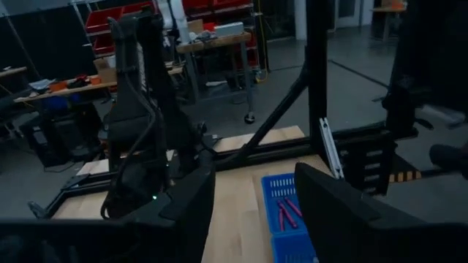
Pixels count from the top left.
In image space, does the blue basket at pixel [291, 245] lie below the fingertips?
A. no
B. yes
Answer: B.
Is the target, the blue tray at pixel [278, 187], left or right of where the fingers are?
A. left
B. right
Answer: B.
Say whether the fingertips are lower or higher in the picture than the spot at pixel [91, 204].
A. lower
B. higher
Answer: B.
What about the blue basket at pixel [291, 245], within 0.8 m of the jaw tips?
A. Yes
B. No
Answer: A.
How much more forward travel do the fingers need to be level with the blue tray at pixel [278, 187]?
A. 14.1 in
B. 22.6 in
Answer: A.
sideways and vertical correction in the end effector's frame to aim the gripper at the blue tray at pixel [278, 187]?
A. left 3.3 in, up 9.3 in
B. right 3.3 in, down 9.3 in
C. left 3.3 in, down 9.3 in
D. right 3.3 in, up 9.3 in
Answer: B.
